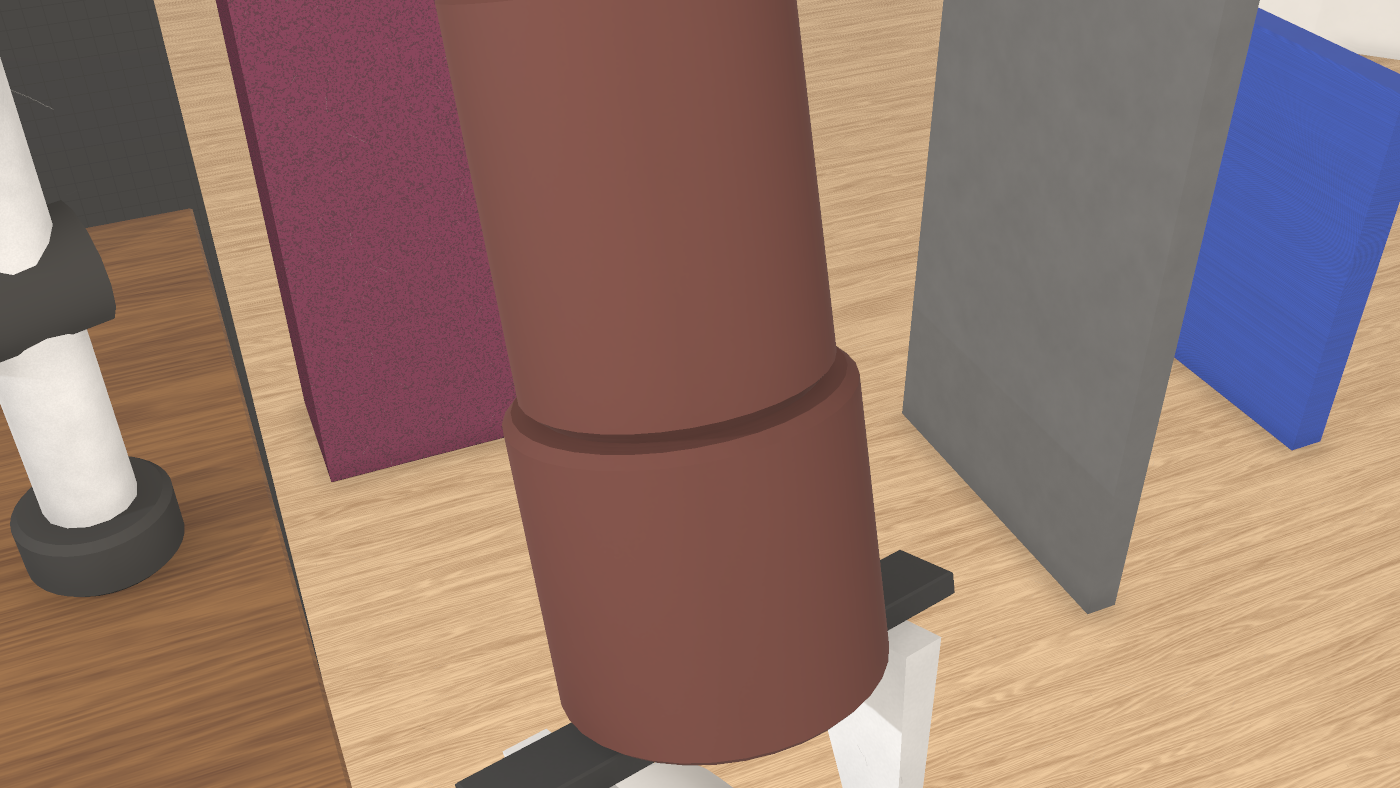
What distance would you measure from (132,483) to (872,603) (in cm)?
53.5

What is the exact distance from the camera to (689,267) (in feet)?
0.715

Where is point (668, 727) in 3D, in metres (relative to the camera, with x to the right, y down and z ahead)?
(-0.006, 0.060, 0.246)

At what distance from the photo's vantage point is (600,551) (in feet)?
0.774

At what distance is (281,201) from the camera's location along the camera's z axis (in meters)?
1.742

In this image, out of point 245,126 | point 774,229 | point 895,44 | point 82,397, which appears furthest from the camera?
point 895,44

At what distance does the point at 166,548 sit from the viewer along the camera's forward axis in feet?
2.280

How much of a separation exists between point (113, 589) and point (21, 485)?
0.396ft

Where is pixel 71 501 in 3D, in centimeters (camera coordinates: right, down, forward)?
(-30.5, 5.2, 66.3)

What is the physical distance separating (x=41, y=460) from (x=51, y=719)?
4.75 inches

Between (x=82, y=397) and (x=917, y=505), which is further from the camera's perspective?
(x=917, y=505)

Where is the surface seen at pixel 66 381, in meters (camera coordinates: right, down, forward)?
(-0.292, -0.006, 0.630)

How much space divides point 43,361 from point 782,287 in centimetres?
49.9

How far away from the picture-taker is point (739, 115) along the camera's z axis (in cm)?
21.4

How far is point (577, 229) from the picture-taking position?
0.217 m

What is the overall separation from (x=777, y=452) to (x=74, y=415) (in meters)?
0.511

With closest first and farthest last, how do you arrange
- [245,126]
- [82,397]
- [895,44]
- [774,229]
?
[774,229]
[82,397]
[245,126]
[895,44]

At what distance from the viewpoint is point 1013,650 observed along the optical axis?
173.6 centimetres

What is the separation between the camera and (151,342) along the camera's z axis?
0.868 metres

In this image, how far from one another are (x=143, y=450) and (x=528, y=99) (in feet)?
2.108

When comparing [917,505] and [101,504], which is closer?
[101,504]

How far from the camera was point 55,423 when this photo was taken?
637 mm

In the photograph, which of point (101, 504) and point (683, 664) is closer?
point (683, 664)
